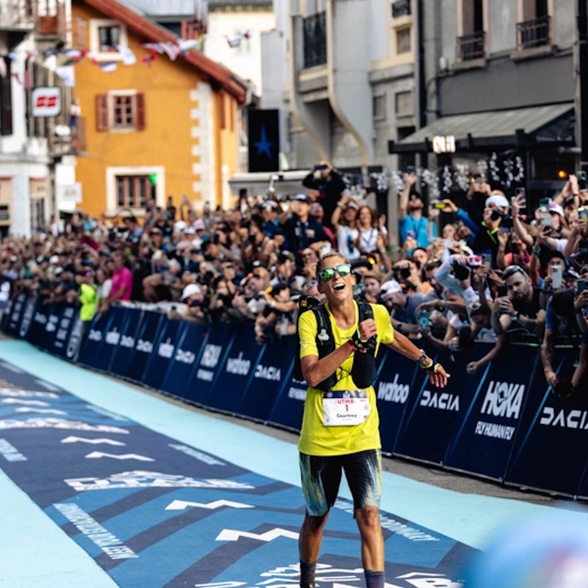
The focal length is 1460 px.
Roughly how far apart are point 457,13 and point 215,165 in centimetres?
3503

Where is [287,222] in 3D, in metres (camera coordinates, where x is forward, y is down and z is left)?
(18.50, -0.91, 0.08)

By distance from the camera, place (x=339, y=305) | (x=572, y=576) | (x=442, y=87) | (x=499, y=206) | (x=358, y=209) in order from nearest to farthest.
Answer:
(x=572, y=576) → (x=339, y=305) → (x=499, y=206) → (x=358, y=209) → (x=442, y=87)

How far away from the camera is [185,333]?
68.6 feet

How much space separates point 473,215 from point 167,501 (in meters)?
5.40

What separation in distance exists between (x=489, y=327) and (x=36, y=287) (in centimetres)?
1983

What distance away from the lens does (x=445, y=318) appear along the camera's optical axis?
525 inches

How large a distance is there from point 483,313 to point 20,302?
73.3 feet

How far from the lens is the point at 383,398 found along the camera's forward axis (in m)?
14.5

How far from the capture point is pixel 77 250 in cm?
2858

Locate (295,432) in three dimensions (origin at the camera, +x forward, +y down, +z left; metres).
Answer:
(16.31, 1.54, -0.02)

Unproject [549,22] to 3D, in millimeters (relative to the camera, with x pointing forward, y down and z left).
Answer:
(20641, -3824, -3608)

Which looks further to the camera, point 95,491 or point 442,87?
point 442,87

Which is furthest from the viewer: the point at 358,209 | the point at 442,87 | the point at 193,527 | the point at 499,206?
the point at 442,87

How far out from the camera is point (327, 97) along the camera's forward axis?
28.8m

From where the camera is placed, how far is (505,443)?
12047mm

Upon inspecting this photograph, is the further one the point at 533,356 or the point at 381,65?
the point at 381,65

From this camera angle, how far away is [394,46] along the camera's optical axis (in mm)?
26797

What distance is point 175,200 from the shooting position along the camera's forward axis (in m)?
55.7

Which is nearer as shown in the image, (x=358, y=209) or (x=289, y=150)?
(x=358, y=209)

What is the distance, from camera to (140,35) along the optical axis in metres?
55.6

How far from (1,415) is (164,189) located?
4078cm

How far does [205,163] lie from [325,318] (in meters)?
50.6
